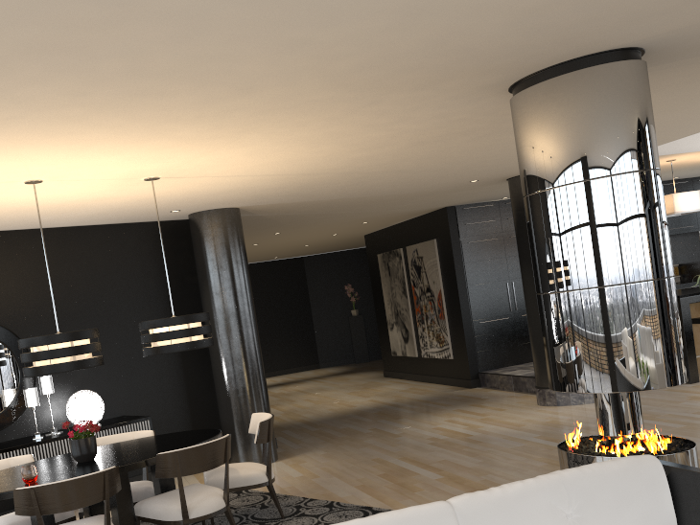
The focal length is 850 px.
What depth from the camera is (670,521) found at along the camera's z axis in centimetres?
341

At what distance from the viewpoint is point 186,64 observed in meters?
3.76

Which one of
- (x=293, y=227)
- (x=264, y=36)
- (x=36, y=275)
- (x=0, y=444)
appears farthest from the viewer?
(x=293, y=227)

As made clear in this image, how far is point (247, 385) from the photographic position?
8.80 m

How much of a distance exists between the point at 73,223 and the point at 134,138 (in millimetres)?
3647

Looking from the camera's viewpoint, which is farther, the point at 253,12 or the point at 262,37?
the point at 262,37

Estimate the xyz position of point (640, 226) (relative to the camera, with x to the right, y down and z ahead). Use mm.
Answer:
(1562, -190, 4593)

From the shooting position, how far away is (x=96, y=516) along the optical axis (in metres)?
5.47

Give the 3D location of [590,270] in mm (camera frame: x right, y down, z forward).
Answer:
(1330, 48, 4702)

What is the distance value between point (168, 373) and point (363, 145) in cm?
387

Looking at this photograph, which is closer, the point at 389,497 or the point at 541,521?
the point at 541,521

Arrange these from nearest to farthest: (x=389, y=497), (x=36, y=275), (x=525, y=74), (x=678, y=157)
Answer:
(x=525, y=74)
(x=389, y=497)
(x=36, y=275)
(x=678, y=157)

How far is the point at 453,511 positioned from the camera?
318cm

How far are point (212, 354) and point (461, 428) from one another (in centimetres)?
285

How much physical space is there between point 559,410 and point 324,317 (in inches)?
444

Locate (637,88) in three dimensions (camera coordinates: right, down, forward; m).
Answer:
(1.54, -0.93, 4.64)

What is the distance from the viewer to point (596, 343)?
4700mm

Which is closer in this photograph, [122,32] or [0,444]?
[122,32]

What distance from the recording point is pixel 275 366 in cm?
1997

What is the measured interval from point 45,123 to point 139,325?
7.38 ft

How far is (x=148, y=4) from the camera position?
3.00m

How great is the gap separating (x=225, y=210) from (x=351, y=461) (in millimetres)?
2901

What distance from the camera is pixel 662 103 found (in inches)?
259
